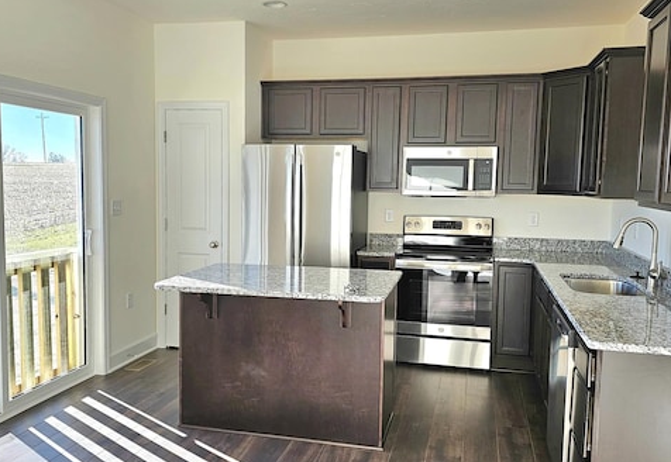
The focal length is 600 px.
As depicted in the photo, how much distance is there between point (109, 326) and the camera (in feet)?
15.0

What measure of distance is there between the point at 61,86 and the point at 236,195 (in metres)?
1.64

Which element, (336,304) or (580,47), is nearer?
(336,304)

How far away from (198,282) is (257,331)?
0.45 metres

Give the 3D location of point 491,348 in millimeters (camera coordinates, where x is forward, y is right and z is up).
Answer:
(4805, 1249, -947)

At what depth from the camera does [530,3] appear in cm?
440

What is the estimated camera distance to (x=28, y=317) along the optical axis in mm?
3874

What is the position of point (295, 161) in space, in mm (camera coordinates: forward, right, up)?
(4797, -324, 557)

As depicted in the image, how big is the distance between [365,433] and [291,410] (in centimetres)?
45

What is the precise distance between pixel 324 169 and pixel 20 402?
2.70 meters

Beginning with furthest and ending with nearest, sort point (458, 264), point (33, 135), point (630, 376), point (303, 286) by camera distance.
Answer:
point (458, 264)
point (33, 135)
point (303, 286)
point (630, 376)

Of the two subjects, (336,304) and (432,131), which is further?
(432,131)

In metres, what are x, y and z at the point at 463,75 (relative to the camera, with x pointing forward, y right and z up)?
(5.24, 1.10, 1.34)

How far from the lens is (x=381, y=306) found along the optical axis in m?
3.28

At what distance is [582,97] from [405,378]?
2472mm

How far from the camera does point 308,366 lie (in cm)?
342

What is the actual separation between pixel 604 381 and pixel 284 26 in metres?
3.95

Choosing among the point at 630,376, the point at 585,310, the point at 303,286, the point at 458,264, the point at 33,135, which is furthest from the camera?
the point at 458,264

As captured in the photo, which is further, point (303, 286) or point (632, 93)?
point (632, 93)

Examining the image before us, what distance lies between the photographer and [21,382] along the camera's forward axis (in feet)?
12.5

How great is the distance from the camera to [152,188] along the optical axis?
16.9 ft

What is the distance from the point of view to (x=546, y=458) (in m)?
3.26

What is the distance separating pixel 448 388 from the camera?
441cm
